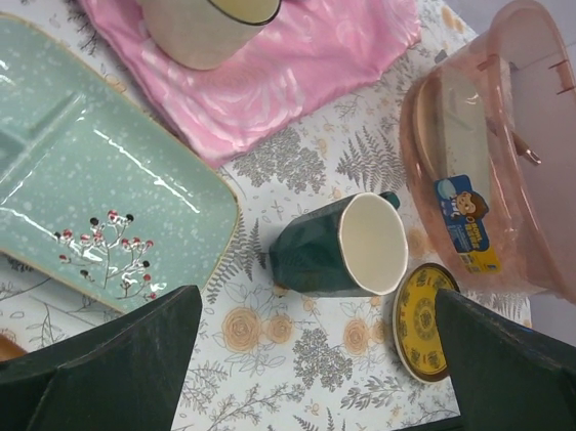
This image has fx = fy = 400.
From the camera's view, which way should the gripper move to reach the cream mug near column 199, row 33: left or right? -> left
If the camera were level and pointing due north, would the pale green rectangular tray near column 110, row 207 be toward the west or east? -> west
Consider two statements: the cream mug near column 199, row 33 is to the right of the dark mug near column 342, row 250, and the cream mug near column 199, row 33 is to the left of the dark mug near column 342, row 250. Which statement holds, the first claim or the second claim? -> the second claim
If each half of the frame held a separate inventory, which half's inventory, right or left, would be missing the pale green rectangular tray near column 110, row 207? -> right
